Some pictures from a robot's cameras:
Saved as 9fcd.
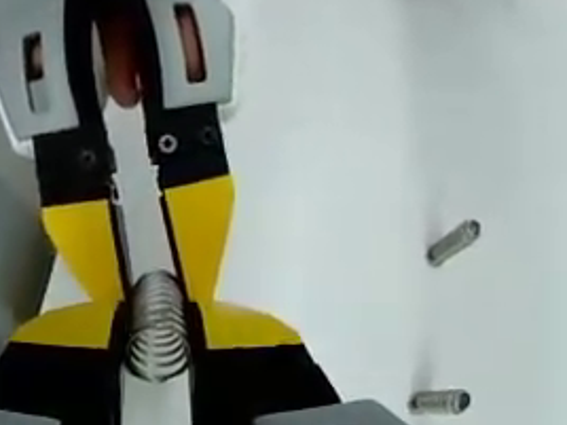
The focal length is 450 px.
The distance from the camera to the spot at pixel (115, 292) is 125 mm.
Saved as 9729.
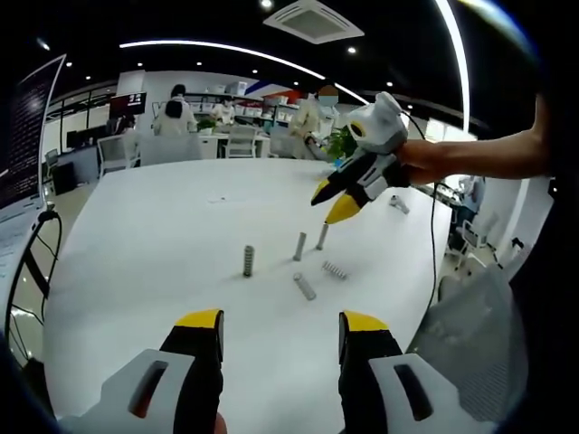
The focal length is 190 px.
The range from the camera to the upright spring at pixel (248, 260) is 287 mm.
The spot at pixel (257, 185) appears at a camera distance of 718 mm.
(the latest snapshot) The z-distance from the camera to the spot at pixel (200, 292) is 255 mm.
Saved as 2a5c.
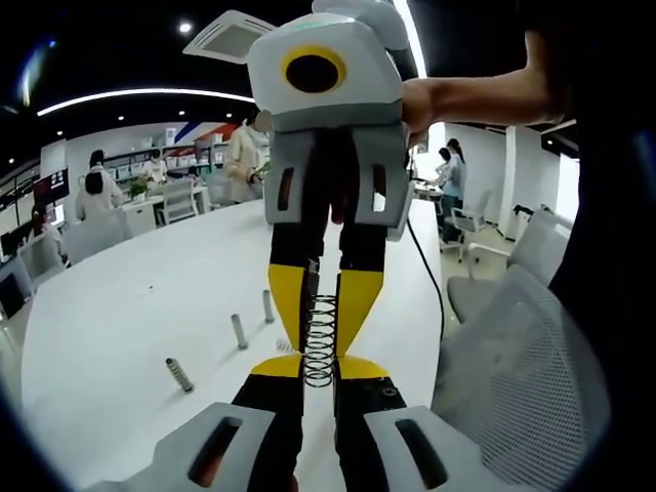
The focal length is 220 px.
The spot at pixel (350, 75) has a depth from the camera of 69 mm.
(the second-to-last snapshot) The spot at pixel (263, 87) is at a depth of 4734 mm.
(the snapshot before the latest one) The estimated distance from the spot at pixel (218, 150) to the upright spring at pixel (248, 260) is 3050 mm.
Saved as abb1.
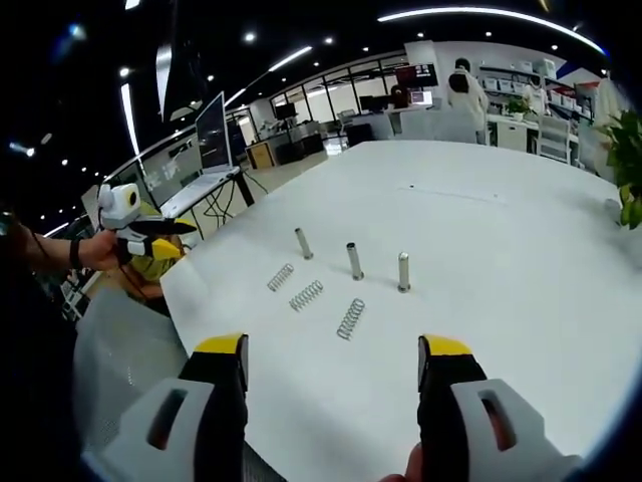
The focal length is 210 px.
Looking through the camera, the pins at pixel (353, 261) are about 282 mm away.
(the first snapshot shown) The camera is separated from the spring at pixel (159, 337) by 113 mm.
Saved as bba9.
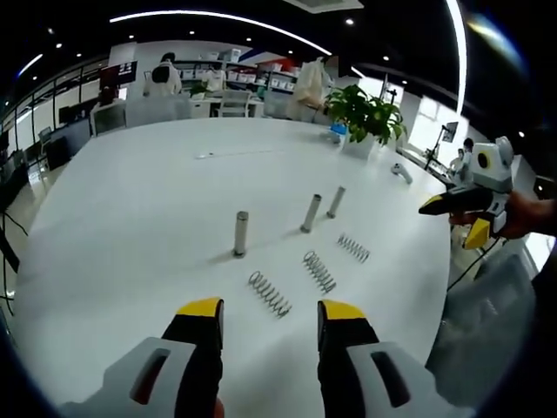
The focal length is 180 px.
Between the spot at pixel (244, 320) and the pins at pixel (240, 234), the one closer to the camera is the spot at pixel (244, 320).
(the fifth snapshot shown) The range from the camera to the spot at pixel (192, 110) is 2196 mm.
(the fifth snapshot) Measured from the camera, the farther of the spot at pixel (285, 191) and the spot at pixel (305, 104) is the spot at pixel (305, 104).
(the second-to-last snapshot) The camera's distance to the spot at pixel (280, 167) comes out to 4539 mm.
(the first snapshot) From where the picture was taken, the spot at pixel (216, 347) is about 91 mm away.
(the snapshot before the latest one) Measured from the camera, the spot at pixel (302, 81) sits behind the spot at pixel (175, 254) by 4400 mm.
